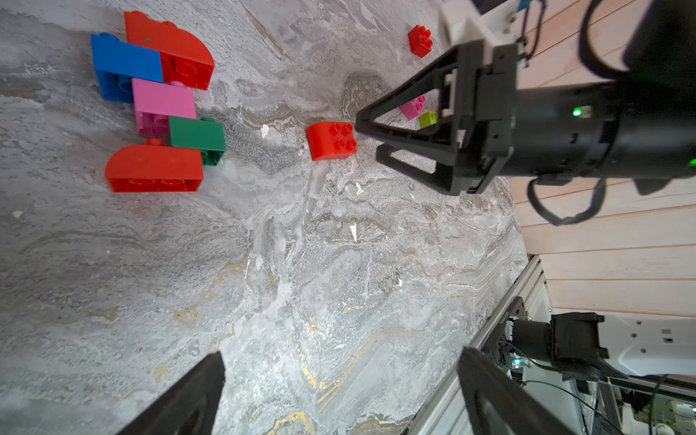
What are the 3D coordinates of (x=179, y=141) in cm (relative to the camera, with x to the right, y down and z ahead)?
(-10.2, -4.8, 15.4)

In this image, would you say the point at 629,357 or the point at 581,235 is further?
the point at 581,235

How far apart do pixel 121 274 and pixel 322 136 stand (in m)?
0.18

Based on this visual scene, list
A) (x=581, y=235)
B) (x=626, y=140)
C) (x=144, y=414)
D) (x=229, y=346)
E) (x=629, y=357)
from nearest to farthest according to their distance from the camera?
(x=144, y=414) → (x=626, y=140) → (x=229, y=346) → (x=629, y=357) → (x=581, y=235)

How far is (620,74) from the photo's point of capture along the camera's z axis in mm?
149

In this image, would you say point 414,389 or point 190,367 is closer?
point 190,367

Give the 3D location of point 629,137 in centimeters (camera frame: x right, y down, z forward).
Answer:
(16.1, -4.5, 13.6)

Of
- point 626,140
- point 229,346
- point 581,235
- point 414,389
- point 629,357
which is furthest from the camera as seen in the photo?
point 581,235

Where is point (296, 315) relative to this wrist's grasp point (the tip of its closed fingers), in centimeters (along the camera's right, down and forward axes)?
(-4.0, 2.6, 12.0)

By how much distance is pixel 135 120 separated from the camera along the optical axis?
0.17 metres

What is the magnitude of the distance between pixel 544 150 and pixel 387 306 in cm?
20.3

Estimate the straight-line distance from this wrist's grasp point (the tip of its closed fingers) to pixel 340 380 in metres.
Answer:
0.17

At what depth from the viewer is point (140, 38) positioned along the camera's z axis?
0.15 metres

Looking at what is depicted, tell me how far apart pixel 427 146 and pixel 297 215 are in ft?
0.41

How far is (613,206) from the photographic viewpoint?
1.765 ft

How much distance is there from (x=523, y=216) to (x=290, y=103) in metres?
0.69

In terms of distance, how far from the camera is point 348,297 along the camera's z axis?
0.829 feet

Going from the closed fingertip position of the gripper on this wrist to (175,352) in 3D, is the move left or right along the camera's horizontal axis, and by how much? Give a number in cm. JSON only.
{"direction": "left", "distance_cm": 11.0}

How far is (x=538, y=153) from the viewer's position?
0.15 m

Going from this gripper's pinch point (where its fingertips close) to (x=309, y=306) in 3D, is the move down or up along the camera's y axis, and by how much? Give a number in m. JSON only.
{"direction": "down", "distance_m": 0.022}

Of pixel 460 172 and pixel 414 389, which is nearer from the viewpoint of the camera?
pixel 460 172

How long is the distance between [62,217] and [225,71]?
0.15 m

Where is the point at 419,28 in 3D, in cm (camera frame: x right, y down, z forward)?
(12.5, -29.0, 39.0)

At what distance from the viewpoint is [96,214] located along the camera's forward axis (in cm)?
14.8

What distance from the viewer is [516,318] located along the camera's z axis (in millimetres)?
467

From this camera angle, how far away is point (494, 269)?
478 millimetres

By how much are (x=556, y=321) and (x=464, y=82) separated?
448 mm
